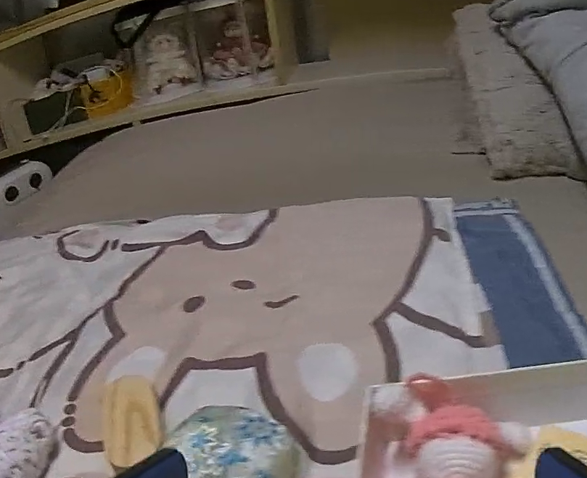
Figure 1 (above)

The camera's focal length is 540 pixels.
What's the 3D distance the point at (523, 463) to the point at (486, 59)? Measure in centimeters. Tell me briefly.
Roughly 66.9 cm.
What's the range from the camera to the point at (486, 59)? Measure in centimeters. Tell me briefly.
It's 76.5 cm away.
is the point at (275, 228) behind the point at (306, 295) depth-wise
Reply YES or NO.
YES
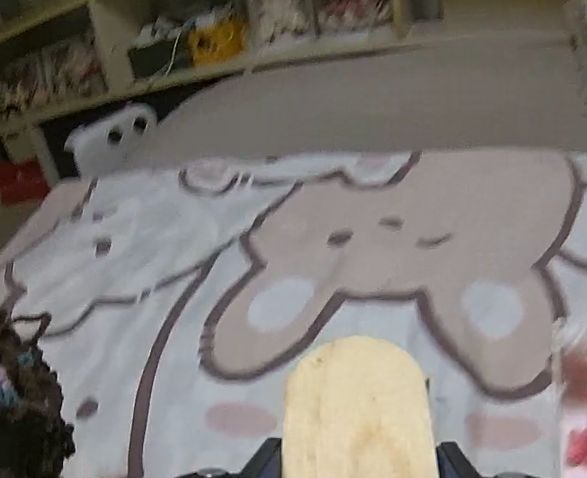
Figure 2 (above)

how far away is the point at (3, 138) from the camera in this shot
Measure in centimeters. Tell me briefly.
It's roughly 143.7 cm from the lens.
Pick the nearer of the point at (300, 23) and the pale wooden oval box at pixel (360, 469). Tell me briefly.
The pale wooden oval box at pixel (360, 469), I think.
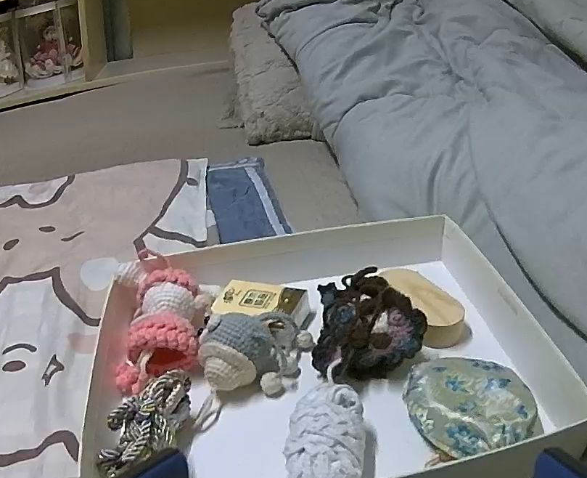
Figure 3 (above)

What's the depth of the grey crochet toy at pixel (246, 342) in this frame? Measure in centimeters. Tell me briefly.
About 37.2 cm.
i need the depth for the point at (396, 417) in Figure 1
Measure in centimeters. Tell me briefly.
I'd say 28.8 cm.
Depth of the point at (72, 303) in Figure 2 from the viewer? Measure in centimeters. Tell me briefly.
The camera is 49.8 cm from the point at (72, 303) in Figure 2.
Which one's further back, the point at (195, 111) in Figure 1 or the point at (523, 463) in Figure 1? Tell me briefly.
Probably the point at (195, 111) in Figure 1.
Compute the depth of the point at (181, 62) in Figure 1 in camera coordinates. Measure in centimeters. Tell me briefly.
Its depth is about 118.9 cm.
